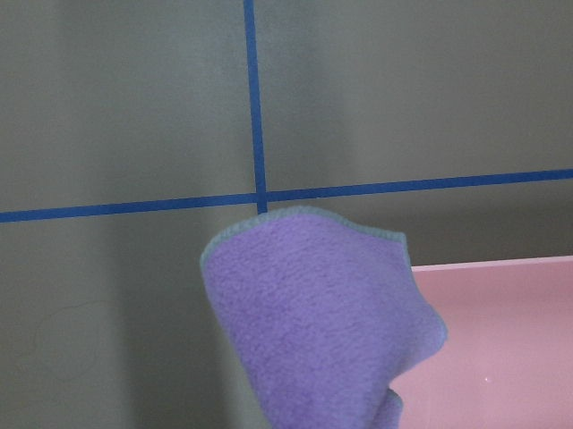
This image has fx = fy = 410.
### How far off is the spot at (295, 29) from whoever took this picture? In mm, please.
427 millimetres.

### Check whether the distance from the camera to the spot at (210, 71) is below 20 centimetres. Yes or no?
No.

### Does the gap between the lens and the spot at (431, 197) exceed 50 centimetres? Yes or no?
No.

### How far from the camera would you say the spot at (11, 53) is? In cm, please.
41.9 centimetres.

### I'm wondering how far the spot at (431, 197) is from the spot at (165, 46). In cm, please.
31.1 centimetres.

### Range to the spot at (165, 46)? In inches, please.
16.6 inches.

